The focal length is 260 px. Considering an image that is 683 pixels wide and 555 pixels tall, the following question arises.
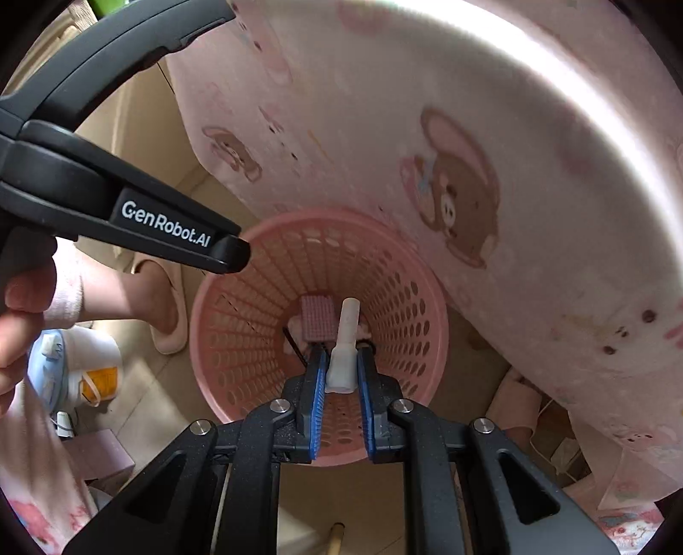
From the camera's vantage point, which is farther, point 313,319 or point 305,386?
point 313,319

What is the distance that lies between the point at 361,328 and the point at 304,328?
0.311 ft

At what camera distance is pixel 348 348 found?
5.34 inches

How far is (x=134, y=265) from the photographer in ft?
1.283

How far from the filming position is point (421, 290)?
0.252 metres

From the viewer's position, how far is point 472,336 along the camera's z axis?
0.431 m

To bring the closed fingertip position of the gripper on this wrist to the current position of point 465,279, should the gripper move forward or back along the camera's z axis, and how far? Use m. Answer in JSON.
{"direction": "forward", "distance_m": 0.031}

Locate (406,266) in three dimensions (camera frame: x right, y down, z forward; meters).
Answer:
(0.065, -0.021, 0.258)

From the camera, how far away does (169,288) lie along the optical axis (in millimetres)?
414

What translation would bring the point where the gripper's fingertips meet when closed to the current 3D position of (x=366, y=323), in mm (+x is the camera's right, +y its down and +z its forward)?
(41, 23, 310)

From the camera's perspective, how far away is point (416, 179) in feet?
0.358

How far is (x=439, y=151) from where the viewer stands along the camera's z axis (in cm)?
8.1

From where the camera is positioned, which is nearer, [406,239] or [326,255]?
[406,239]

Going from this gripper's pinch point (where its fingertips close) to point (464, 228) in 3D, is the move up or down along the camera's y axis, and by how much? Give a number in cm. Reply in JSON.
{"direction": "up", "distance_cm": 6.4}

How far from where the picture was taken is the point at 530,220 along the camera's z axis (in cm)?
6.9

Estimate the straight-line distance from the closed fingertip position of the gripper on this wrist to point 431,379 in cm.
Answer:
12.9

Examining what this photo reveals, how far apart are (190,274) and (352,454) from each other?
0.452 meters

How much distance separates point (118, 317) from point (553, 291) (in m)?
0.484

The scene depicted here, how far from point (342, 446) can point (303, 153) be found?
10.64 inches

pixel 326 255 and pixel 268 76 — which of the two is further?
pixel 326 255

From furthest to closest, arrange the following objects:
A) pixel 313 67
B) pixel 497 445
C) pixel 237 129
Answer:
pixel 237 129 → pixel 313 67 → pixel 497 445

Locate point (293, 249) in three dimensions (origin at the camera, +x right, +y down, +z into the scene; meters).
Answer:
(-0.055, -0.045, 0.298)

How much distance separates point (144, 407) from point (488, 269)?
0.642 m

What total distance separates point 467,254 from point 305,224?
17.5cm

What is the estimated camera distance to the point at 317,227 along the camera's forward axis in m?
0.266

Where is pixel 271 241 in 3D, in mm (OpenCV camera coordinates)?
(-73, -49, 268)

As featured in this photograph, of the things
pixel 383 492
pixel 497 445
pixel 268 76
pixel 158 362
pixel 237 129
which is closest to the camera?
pixel 497 445
